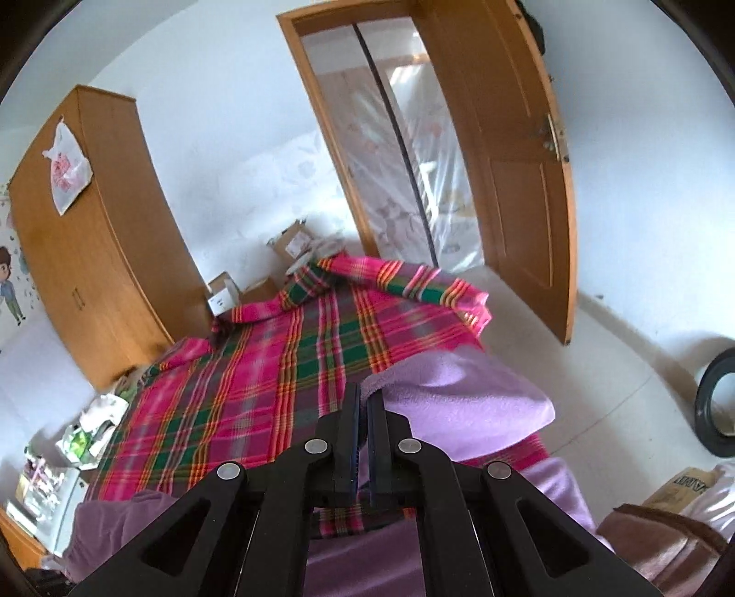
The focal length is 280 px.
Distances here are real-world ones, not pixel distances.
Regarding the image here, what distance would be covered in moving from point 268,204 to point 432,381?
4.874ft

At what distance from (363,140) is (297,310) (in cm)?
138.7

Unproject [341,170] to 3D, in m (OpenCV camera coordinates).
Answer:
(-0.128, -0.754, 1.328)

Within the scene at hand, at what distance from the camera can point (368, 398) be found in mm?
110

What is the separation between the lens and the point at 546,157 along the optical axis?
76.8 cm

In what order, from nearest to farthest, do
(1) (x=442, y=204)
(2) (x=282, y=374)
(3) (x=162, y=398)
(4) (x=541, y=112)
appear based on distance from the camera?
(2) (x=282, y=374) → (3) (x=162, y=398) → (4) (x=541, y=112) → (1) (x=442, y=204)

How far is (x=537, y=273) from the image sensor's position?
3.951ft

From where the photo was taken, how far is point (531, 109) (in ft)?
2.287

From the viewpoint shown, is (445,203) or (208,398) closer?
(208,398)

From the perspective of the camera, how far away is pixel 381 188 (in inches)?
65.04

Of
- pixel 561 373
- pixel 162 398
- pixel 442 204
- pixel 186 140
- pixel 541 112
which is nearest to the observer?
pixel 162 398

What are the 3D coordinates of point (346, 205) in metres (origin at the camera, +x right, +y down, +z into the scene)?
(-0.107, -0.587, 1.427)

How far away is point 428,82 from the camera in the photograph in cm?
135.8

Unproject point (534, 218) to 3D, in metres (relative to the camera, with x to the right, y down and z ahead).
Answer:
(0.758, -0.437, 1.060)

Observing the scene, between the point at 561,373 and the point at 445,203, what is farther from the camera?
the point at 445,203

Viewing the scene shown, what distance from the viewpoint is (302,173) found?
4.310 feet

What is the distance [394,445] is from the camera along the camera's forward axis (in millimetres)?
81

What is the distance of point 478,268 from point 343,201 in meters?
1.118

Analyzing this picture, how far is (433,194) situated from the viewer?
5.666ft

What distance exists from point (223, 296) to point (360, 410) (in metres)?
1.534

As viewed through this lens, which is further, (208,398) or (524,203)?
(524,203)

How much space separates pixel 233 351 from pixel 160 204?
1231 millimetres

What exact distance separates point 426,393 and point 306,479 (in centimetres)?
7.5
